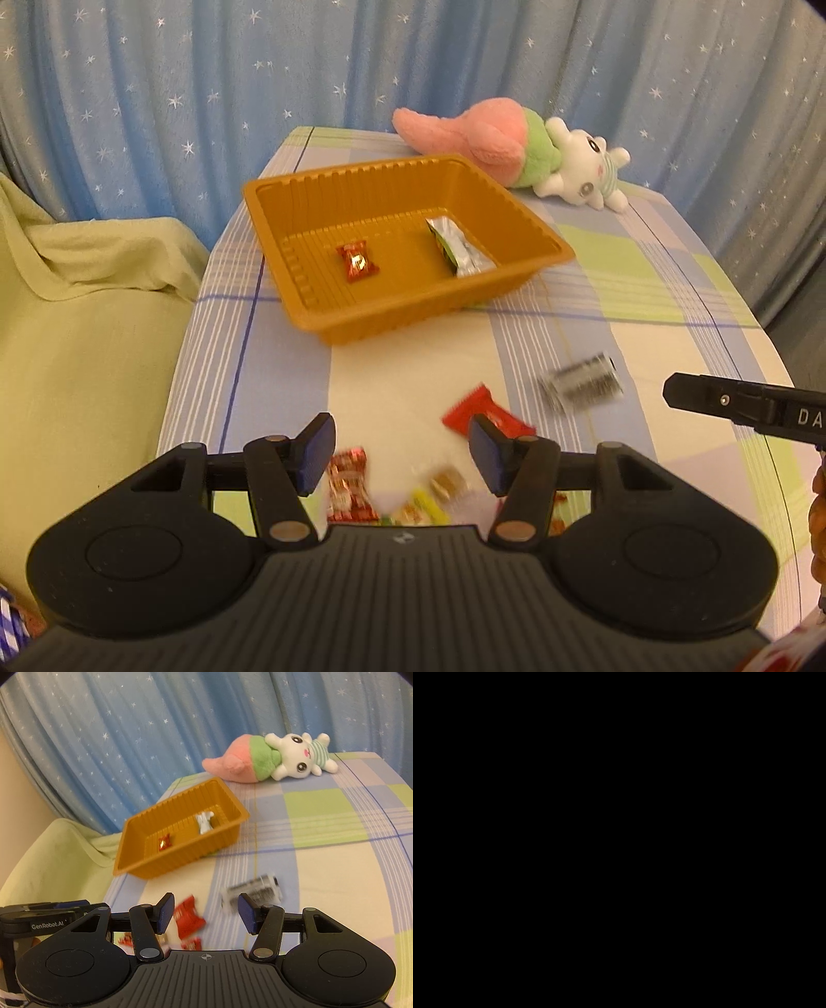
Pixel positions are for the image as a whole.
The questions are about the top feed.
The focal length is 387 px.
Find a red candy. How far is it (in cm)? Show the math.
Pixel: (357, 262)
Endpoints: (351, 244), (365, 277)
Apparent size = sqrt((365 - 351)**2 + (277 - 244)**2) = 36 px
Real size ~ 3.6 cm
Depth = focal length * real size / apparent size = 387 * 3.6 / 36 = 38.7 cm
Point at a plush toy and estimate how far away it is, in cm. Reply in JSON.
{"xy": [516, 150], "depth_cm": 43.8}
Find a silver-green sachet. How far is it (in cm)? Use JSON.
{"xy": [457, 247], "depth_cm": 39.0}
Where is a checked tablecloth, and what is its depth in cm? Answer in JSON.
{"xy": [645, 290], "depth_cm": 44.4}
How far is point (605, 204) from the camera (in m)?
0.59
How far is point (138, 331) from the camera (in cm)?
69.4
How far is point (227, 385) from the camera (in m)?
0.28
